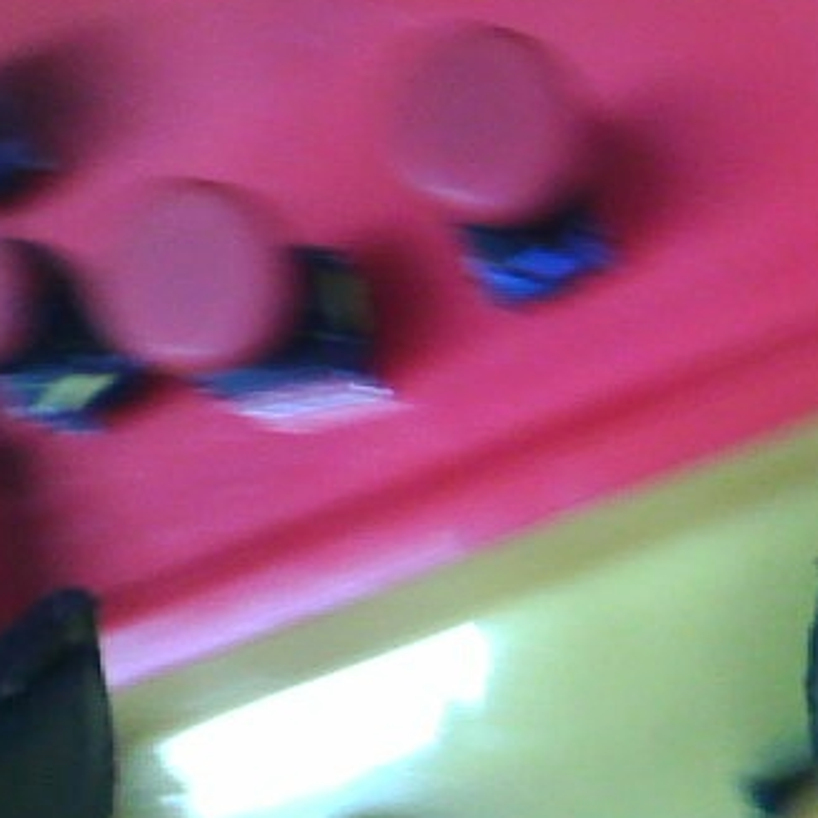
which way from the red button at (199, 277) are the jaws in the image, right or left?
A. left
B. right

B. right

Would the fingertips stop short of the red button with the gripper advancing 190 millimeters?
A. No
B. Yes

A. No

